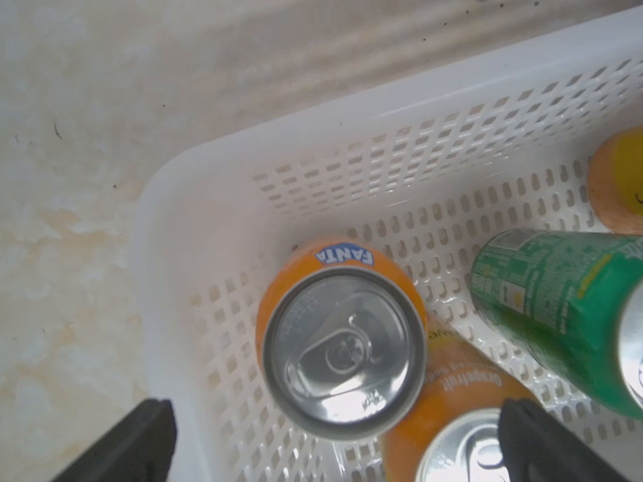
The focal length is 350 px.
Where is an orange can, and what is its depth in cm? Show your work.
Location: (339, 342)
Edges: (255, 337), (425, 338)
Size in the image = √((425 - 255)² + (338 - 337)²) = 170 px
Actual size ≈ 5.5 cm
Distance = focal length · actual size / size in the image = 350 · 5.5 / 170 = 11.3 cm
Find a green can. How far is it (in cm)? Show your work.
Location: (639, 318)
Edges: (601, 403), (641, 236)
Size in the image = √((641 - 601)² + (403 - 236)²) = 172 px
Actual size ≈ 5.9 cm
Distance = focal length · actual size / size in the image = 350 · 5.9 / 172 = 12.0 cm
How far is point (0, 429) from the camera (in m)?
0.236
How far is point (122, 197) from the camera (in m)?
0.235
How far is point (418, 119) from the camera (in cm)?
13.9
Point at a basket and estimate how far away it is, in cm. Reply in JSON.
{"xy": [446, 157], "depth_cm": 18.7}
